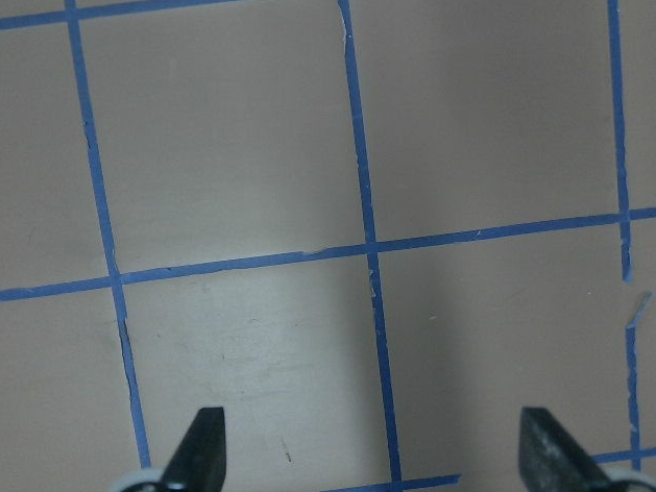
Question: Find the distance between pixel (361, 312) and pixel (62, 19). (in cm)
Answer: 38.0

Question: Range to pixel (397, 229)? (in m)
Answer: 0.455

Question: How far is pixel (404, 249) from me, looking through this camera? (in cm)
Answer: 45.7

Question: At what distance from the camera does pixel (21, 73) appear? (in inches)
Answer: 17.1

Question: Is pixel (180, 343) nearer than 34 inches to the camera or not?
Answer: yes

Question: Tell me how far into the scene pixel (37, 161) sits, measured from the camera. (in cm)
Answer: 44.3

